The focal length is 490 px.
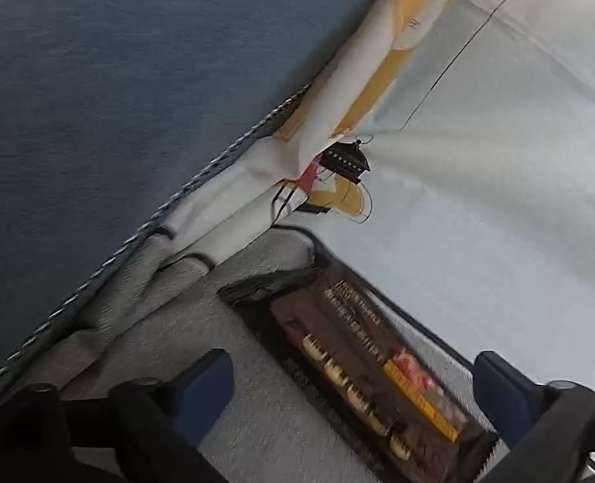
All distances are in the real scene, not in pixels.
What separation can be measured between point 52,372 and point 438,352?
0.538 feet

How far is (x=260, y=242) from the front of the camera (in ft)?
0.684

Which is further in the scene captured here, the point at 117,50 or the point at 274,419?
the point at 274,419

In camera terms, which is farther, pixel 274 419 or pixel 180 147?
pixel 274 419

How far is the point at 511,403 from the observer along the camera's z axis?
0.106 metres

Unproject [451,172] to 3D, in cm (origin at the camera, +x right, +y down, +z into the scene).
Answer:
(9.1, -4.1, 27.5)

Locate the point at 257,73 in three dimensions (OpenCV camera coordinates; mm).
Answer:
(-14, -54, 148)

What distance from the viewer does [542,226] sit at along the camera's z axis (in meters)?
0.267

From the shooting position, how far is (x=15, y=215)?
0.261ft

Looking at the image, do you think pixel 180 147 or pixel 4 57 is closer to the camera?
pixel 4 57

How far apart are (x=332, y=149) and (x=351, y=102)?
7.2 centimetres

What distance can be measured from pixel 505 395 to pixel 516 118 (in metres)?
0.210

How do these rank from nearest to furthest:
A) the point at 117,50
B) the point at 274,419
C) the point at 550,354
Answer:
the point at 117,50
the point at 274,419
the point at 550,354

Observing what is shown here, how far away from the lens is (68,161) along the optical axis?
3.39 inches

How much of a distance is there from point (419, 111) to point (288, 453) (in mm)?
211

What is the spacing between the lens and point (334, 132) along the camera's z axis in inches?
8.78

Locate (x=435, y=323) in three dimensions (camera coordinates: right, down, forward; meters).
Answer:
(0.066, 0.040, 0.225)

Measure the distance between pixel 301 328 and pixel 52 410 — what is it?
106mm

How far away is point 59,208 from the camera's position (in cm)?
9.4

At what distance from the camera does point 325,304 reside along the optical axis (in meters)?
0.184

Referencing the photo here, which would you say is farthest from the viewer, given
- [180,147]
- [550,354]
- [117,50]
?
[550,354]

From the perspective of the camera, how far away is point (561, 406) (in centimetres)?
8.1

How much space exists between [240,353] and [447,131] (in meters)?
0.185
